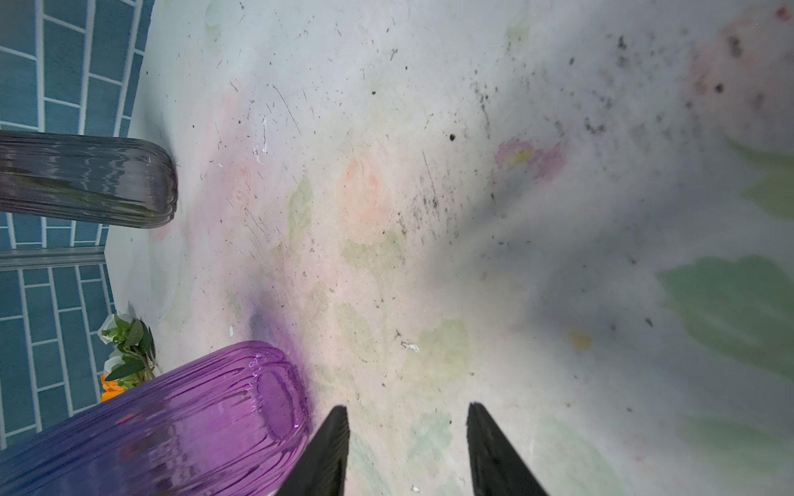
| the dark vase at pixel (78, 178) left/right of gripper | left |
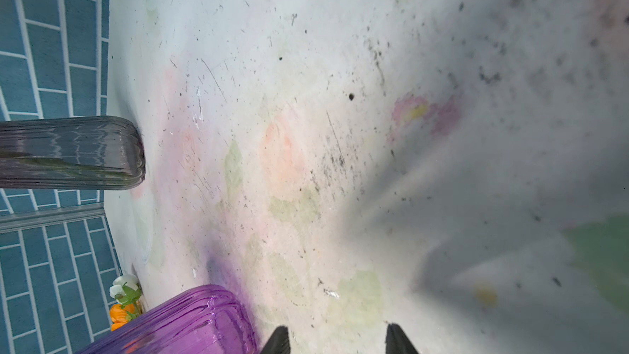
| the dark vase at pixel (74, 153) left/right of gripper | left |
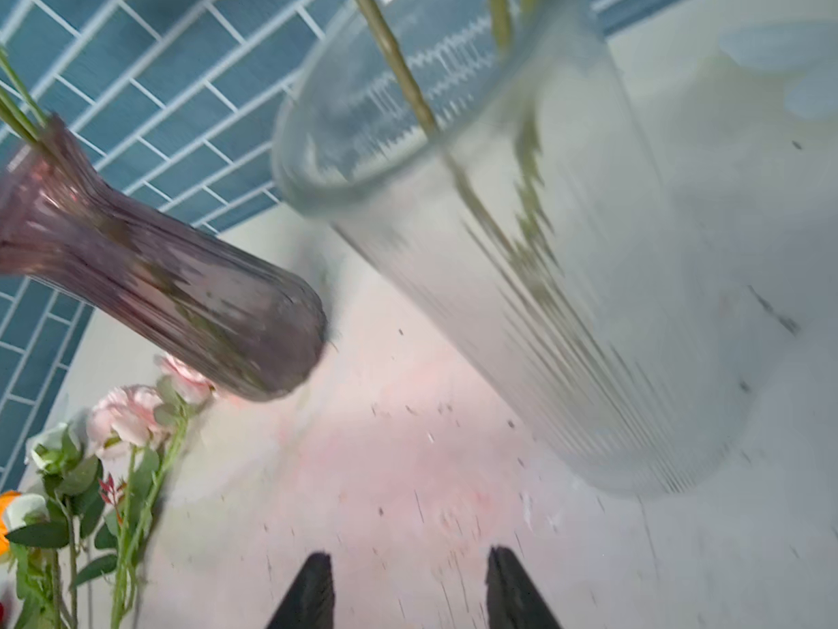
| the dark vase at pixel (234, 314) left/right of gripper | left |
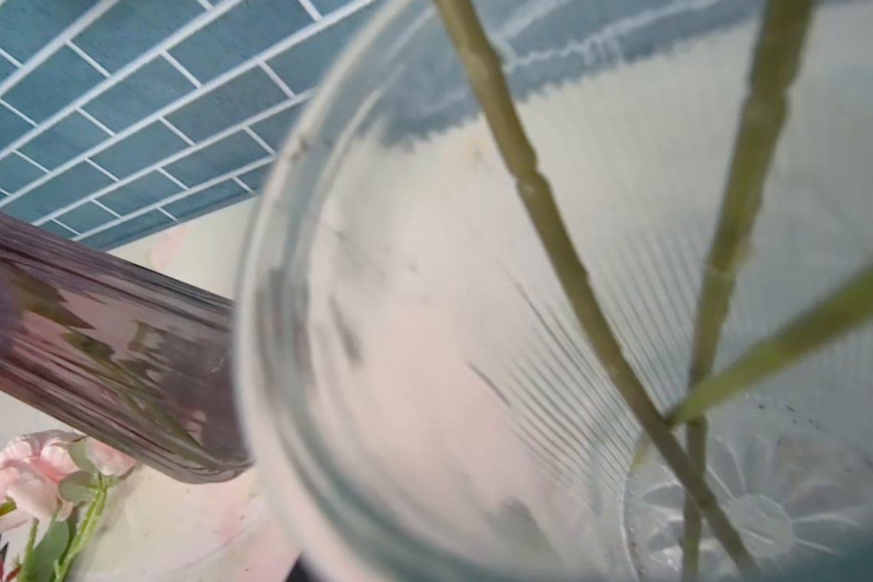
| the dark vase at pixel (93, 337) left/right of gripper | left |
